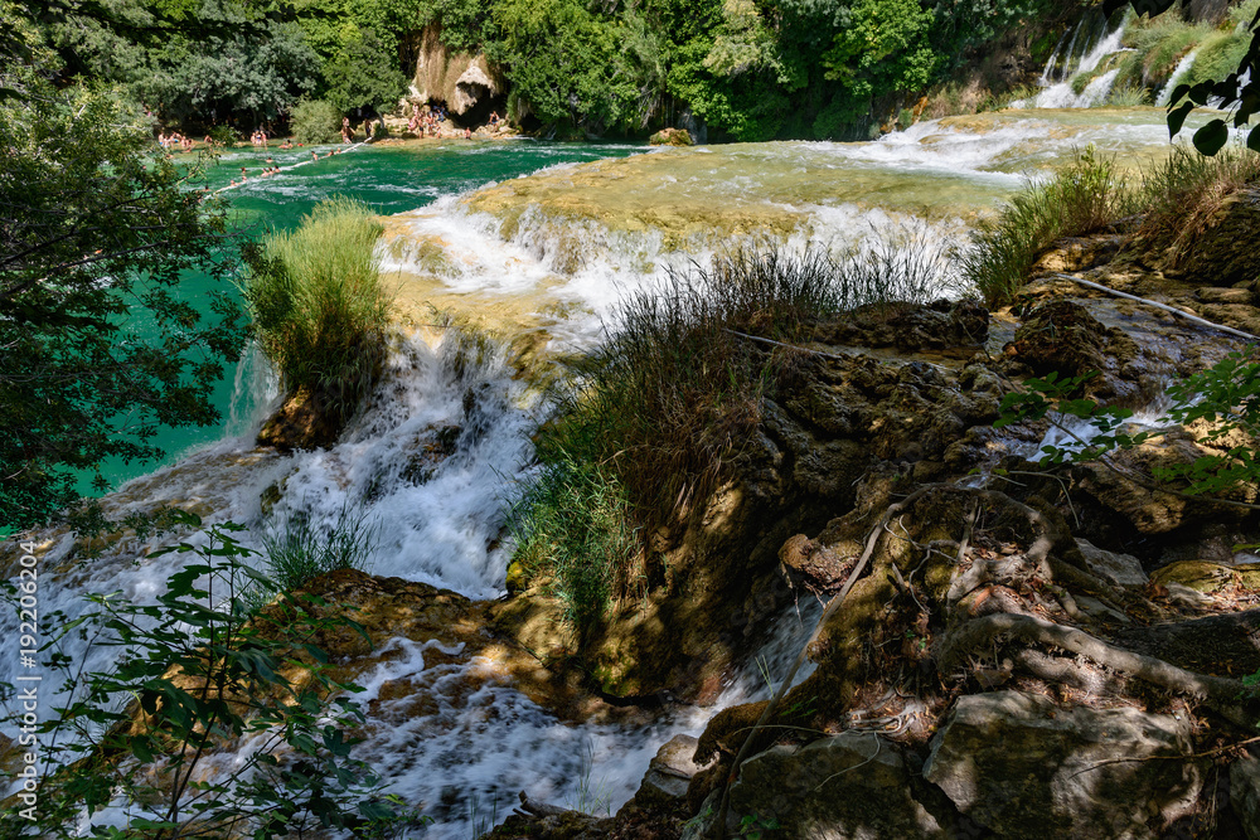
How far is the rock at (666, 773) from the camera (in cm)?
217.8
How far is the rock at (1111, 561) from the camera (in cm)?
216.8
